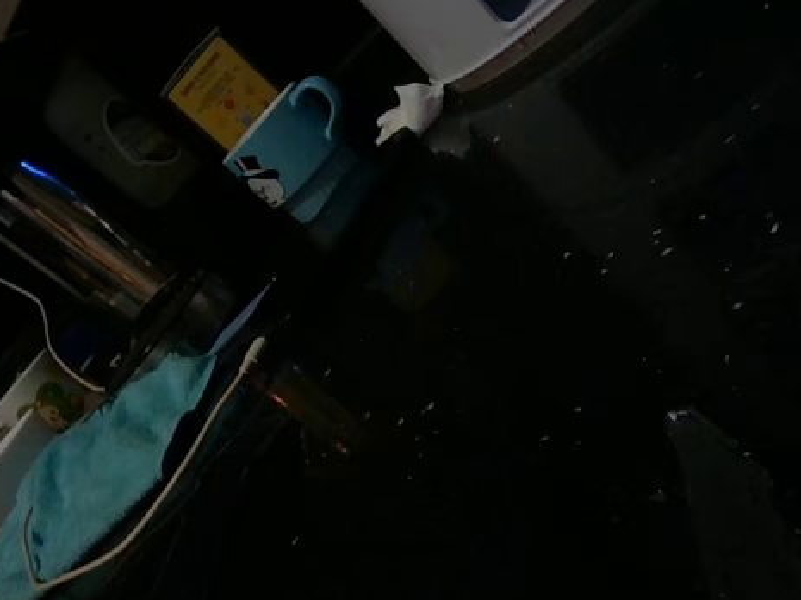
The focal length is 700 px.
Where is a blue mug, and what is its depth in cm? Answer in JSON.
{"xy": [290, 142], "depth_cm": 53.4}
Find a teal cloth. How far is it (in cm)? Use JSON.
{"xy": [102, 466], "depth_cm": 45.3}
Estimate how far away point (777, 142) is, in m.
0.180
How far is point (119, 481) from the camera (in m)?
0.430
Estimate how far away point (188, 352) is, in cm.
52.0
